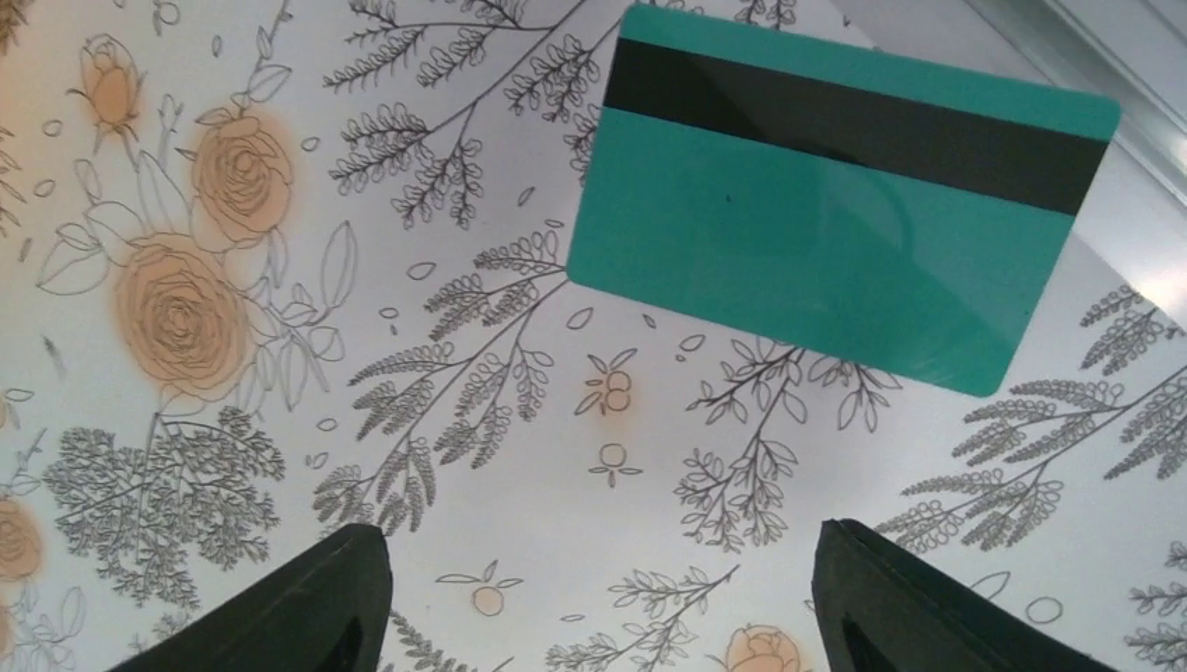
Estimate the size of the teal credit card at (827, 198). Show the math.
Actual span ≈ 8.5 cm
Opposite edges: (595, 145), (1060, 251)
Apparent span = √((1060 - 595)² + (251 - 145)²) = 477 px
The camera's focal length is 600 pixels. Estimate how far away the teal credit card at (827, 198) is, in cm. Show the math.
Distance = focal length · actual span / apparent span = 600 · 8.5 / 477 = 10.7 cm
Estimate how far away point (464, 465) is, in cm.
14.0
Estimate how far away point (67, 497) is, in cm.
17.1
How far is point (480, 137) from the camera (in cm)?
12.2
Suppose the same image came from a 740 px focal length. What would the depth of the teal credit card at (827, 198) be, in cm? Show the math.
Distance = focal length · actual span / apparent span = 740 · 8.5 / 477 = 13.2 cm
